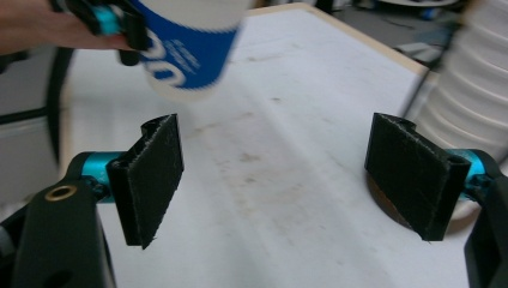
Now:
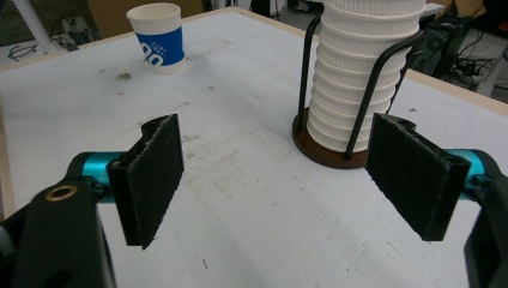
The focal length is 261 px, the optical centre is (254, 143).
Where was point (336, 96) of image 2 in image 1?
hidden
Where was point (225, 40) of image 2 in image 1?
[294, 43]
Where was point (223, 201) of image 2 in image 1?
[282, 245]
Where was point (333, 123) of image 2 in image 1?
hidden
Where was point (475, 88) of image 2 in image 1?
out of view
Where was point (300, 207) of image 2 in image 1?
[369, 273]
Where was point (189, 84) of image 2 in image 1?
[254, 91]
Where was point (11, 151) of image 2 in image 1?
[74, 138]
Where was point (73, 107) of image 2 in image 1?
[135, 98]
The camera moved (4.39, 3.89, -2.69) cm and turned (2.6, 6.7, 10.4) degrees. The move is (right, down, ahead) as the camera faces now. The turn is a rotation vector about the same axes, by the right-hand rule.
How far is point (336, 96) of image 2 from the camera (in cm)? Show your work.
Same point in image 1: hidden, so can't triangulate
Depth ≈ 23.7 cm
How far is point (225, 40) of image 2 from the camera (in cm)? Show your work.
Same point in image 1: (294, 43)
Lens distortion: small
Without the rotation = (294, 43) rotated by (-2.6, -6.7, -10.4) degrees = (246, 54)
Disparity in x = 246 - 225 = 21 px
Pixels from centre = 246 - 254 = -8 px
Depth = (focal length · move right - pixels from centre · move ahead) / disparity = (261 · 4.39 - (-8) · (-2.69)) / 21 = (1145.79 - 21.52) / 21 = 1124.27 / 21 = 53.5 cm
